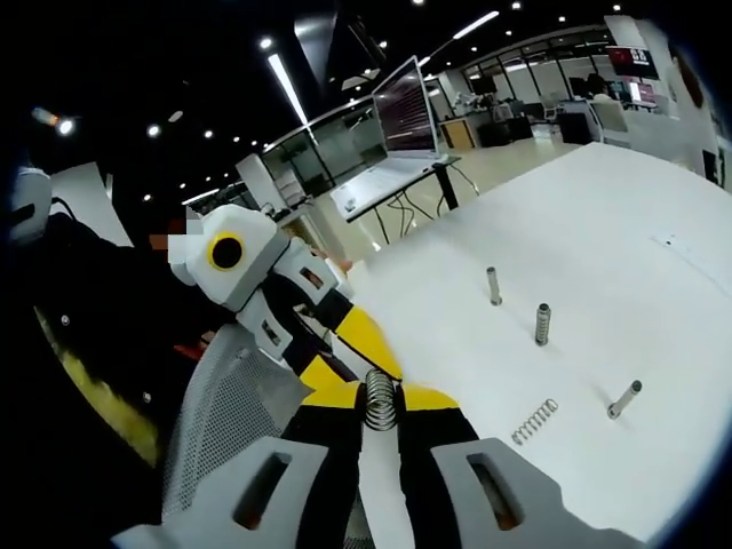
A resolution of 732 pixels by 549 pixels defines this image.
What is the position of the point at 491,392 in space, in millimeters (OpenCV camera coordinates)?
(121, 118, 214)

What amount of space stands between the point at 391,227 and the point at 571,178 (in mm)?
2363

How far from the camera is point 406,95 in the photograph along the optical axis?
44.0 centimetres

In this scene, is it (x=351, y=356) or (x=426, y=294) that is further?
(x=426, y=294)

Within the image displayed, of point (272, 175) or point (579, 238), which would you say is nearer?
point (579, 238)

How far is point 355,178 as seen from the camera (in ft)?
2.358

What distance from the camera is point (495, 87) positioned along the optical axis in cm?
309.3

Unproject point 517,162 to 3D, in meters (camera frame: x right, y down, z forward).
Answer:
(2.033, -1.681, 2.752)

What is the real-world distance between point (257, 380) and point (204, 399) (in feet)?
0.257

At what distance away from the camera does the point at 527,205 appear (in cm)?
45.0

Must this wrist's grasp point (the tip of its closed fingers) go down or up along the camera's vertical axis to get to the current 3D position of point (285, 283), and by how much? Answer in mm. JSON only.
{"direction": "up", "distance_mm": 59}

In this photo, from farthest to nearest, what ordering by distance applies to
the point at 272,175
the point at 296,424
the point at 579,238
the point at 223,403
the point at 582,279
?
1. the point at 272,175
2. the point at 579,238
3. the point at 582,279
4. the point at 223,403
5. the point at 296,424

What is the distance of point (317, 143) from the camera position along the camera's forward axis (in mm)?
5389

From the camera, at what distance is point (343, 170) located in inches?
228.86

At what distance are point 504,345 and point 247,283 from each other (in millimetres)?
271

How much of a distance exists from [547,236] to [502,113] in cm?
520.0

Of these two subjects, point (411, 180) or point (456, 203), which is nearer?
point (411, 180)

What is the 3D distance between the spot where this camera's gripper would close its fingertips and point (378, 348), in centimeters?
2.5

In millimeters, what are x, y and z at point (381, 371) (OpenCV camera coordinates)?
(3, 50, 127)

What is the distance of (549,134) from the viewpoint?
332.9 centimetres

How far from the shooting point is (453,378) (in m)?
0.251

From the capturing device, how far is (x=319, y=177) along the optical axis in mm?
5902

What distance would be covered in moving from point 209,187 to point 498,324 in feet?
21.664

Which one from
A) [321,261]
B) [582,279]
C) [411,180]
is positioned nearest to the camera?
[321,261]

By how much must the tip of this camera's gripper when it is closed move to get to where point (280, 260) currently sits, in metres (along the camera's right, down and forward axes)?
(-0.078, -0.077, 0.052)

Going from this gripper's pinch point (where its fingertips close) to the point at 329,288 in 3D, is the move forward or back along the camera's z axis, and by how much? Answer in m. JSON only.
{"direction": "forward", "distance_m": 0.029}

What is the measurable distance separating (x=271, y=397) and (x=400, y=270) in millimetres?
329
